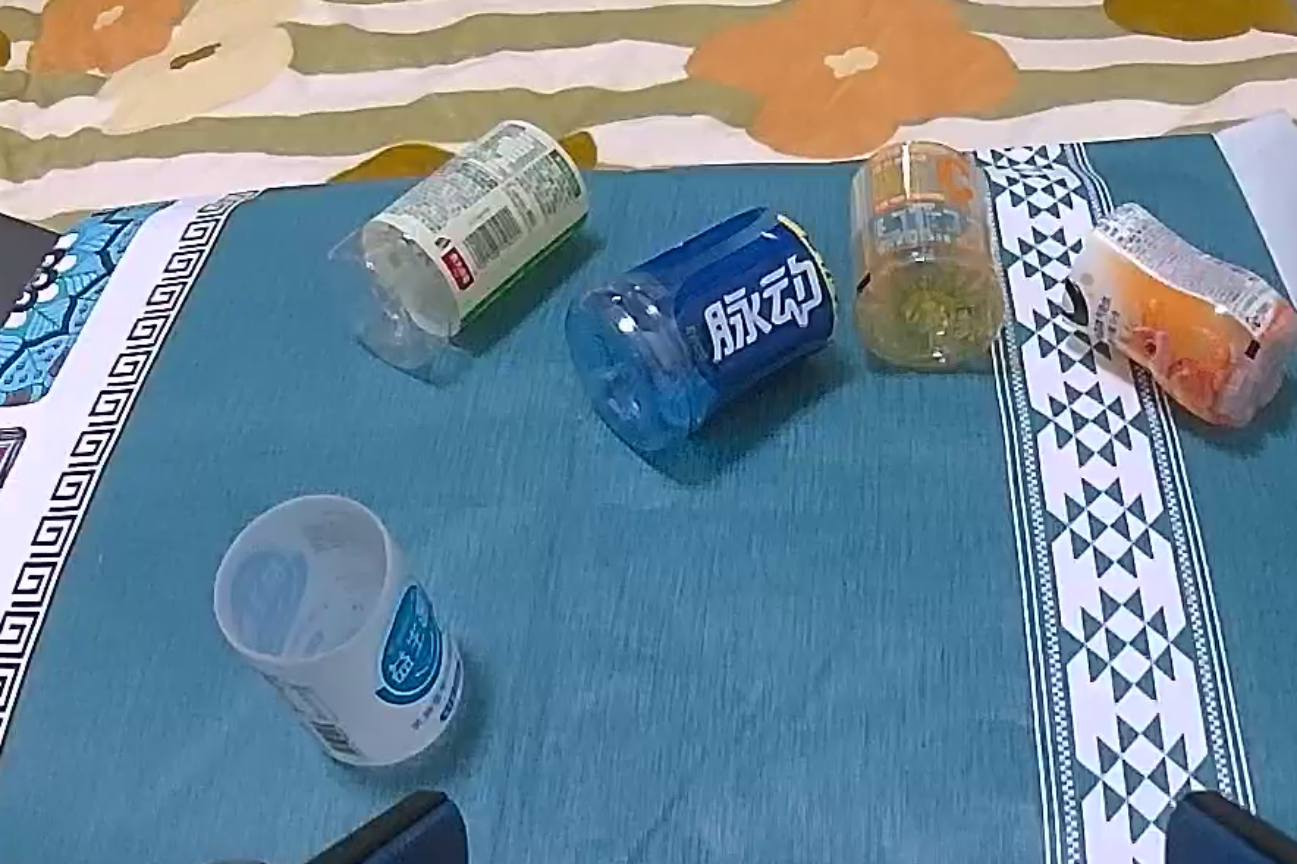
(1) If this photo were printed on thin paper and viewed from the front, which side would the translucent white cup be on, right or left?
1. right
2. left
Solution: 2.
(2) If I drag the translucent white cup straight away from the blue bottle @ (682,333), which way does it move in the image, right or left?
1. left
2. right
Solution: 1.
